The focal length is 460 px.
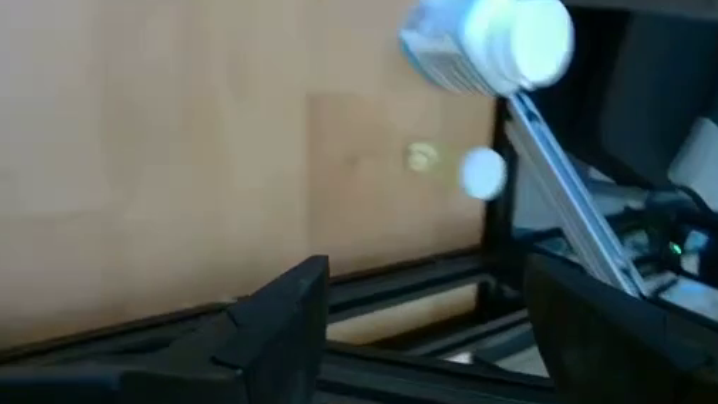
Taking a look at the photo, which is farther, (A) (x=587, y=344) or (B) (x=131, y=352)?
(B) (x=131, y=352)

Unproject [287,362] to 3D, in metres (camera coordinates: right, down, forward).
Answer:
(-0.012, 0.027, 0.079)

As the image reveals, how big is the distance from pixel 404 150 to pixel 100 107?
0.534ft

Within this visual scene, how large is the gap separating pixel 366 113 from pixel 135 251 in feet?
0.450

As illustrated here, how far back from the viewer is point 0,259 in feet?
0.626

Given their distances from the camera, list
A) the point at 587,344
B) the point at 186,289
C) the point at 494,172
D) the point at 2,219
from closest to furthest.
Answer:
1. the point at 587,344
2. the point at 2,219
3. the point at 186,289
4. the point at 494,172

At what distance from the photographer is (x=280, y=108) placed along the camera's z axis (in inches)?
9.21

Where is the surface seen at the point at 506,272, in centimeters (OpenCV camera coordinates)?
(10.4, 4.9, 31.8)

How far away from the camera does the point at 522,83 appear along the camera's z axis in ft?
0.702

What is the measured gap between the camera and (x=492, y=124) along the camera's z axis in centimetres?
31.5

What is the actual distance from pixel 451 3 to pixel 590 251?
0.546 feet

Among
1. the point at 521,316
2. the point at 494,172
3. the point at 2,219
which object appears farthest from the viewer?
the point at 521,316

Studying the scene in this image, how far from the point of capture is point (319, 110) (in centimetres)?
24.5

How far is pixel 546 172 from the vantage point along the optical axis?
0.288 m

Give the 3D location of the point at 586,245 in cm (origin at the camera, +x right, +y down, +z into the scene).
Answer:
(13.9, 2.6, 27.4)

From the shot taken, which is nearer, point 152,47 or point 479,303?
point 152,47

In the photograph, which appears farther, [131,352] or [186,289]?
[186,289]

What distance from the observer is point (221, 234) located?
237 millimetres

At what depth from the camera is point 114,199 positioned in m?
0.206

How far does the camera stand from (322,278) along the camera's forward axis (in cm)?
9.8

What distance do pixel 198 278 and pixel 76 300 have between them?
0.174ft

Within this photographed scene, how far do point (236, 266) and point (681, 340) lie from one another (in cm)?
21.5

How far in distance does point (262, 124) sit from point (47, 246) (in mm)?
107
